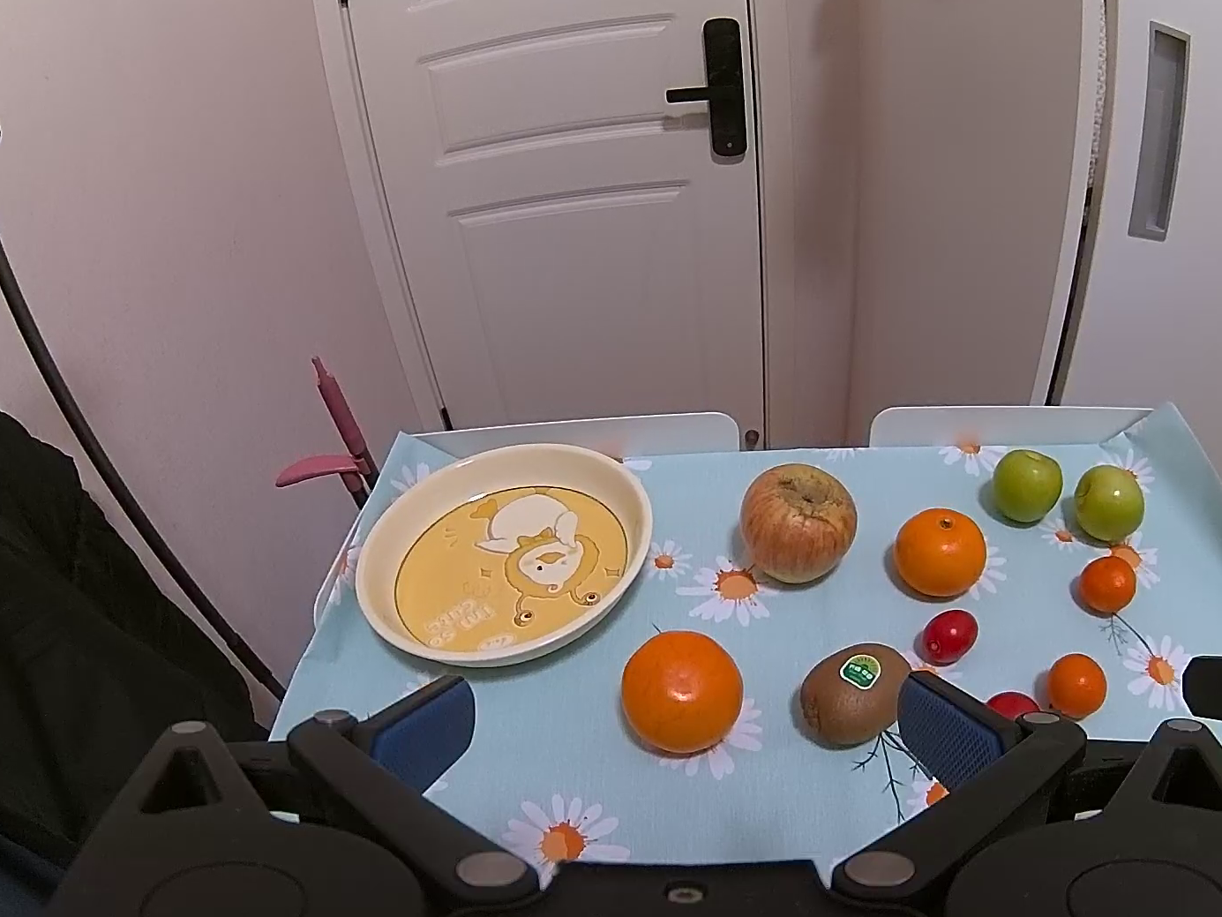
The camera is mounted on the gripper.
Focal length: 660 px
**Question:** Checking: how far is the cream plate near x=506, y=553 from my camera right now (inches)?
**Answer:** 17.4

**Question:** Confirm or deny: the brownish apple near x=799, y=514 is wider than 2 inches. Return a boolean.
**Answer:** True

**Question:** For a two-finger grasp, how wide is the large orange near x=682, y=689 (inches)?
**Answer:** 2.3

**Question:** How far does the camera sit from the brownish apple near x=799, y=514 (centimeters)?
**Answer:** 37.1

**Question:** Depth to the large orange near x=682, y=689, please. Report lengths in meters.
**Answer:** 0.305

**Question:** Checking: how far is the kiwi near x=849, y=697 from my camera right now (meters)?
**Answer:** 0.304

